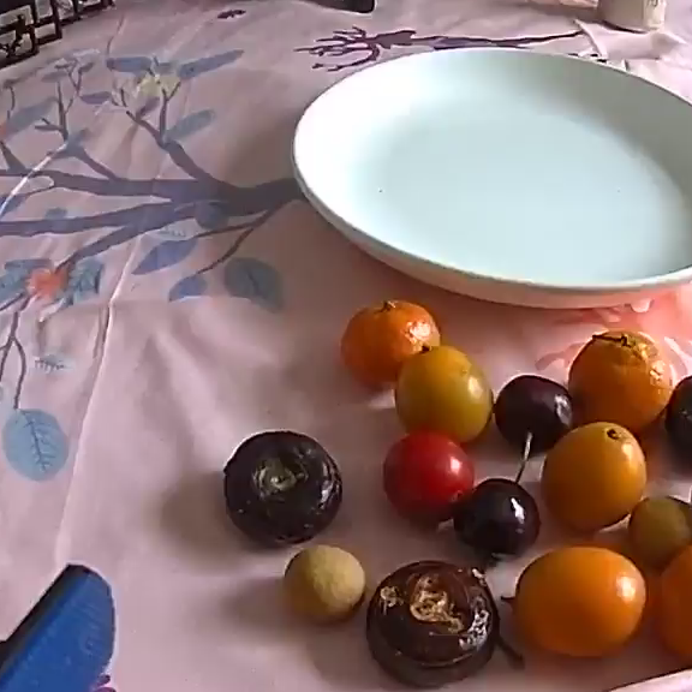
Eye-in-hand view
Question: Identify which is larger in the physical world, the dark wrinkled fruit @ 279,483 or the small tan round fruit @ 326,580.
Answer: dark wrinkled fruit

Question: From the camera's view, to reach the white plate @ 526,179, which way must the small tan round fruit @ 326,580 travel horizontally?
Answer: right

Question: Would getting the dark wrinkled fruit @ 279,483 to the white plate @ 526,179 involve moving it closer to the camera or farther from the camera?
Answer: farther

Question: What displacement of the dark wrinkled fruit @ 279,483, in camera-frame left/right, up/down and forward/back, would make it coincide with the small tan round fruit @ 326,580? (Unit: centimeters) Use signs: + is right and down and forward.
Answer: (1.8, 2.6, -2.6)

Question: Hey, in this wrist-cam shot, is the small tan round fruit @ 326,580 down or up from the white plate @ 526,179?
Answer: down

